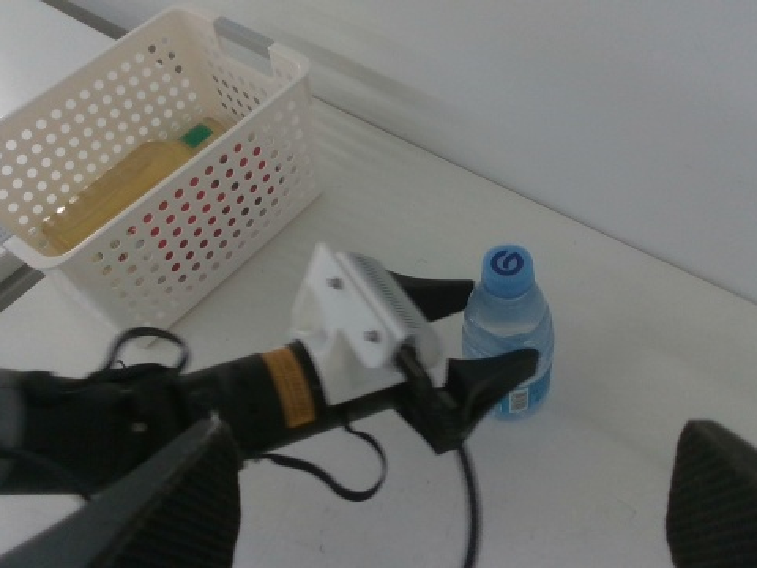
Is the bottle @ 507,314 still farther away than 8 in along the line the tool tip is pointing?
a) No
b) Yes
b) Yes

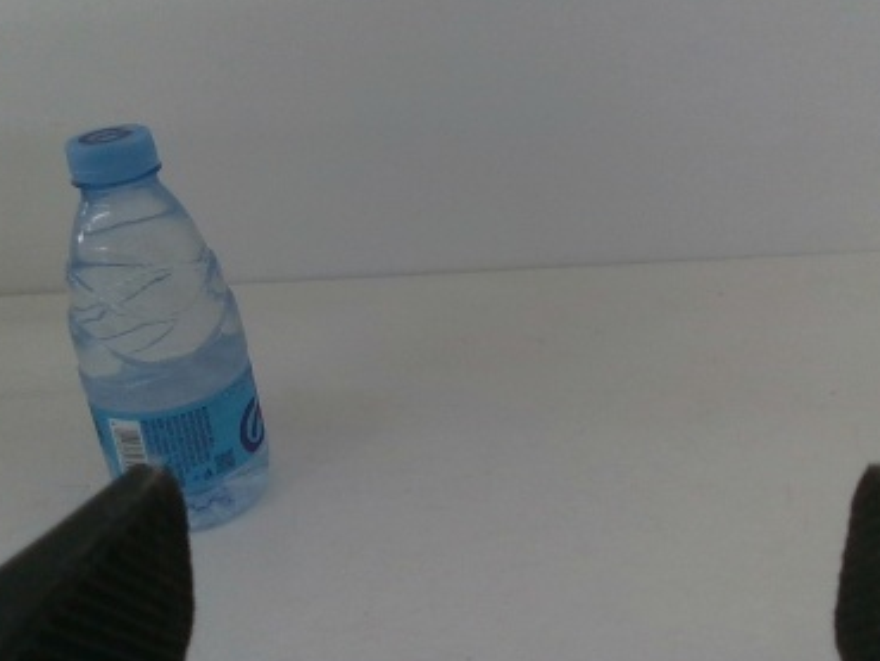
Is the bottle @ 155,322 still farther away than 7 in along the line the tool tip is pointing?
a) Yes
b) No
a) Yes

